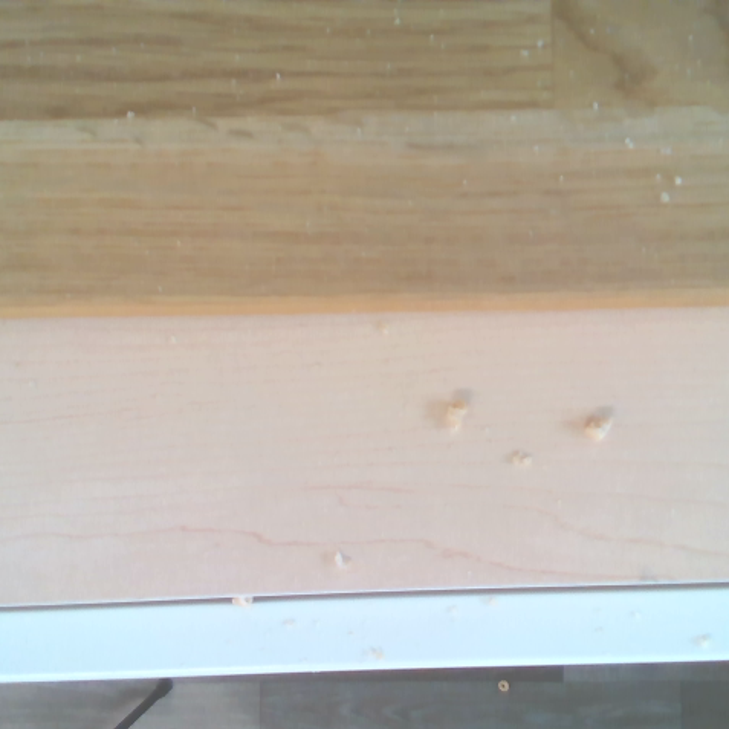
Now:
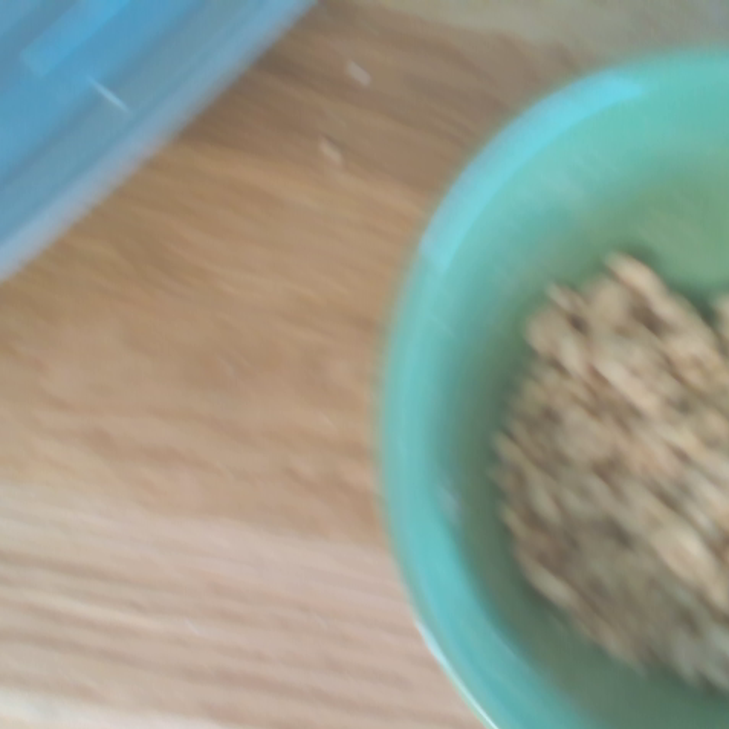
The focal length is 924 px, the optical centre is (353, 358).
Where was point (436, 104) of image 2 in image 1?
out of view
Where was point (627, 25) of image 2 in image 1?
out of view
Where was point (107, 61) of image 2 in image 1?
out of view
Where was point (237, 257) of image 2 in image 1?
out of view
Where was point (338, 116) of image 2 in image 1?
out of view
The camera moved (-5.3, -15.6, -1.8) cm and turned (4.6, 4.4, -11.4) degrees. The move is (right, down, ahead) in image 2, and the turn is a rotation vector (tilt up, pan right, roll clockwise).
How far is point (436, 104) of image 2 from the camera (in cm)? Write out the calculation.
Same point in image 1: out of view, so can't triangulate
Depth by eye ~ 26.1 cm
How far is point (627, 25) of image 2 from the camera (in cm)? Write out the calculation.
Same point in image 1: out of view, so can't triangulate
Depth by eye ~ 26.9 cm
